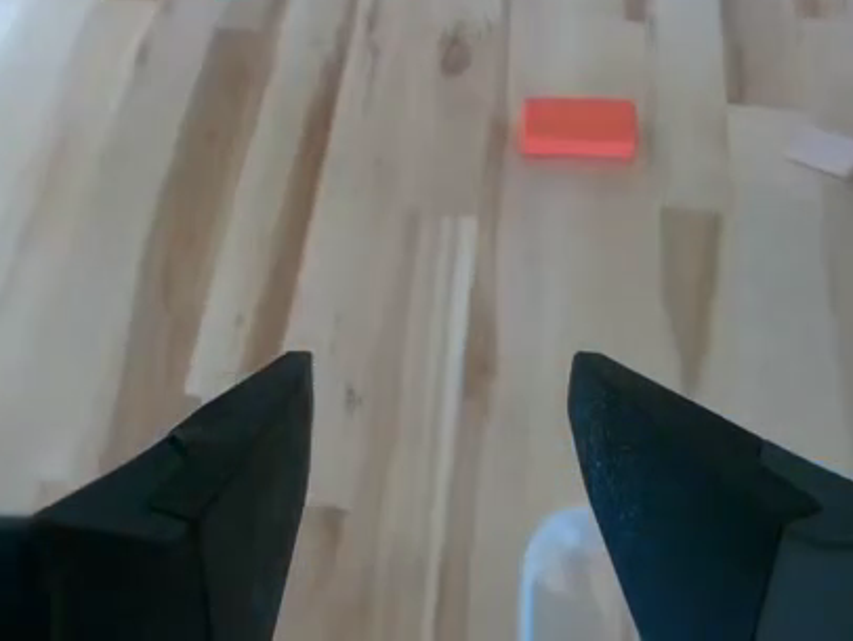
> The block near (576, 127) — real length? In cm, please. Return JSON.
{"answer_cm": 6.1}
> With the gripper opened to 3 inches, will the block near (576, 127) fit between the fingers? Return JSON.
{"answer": true}
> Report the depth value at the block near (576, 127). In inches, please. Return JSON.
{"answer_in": 14.4}
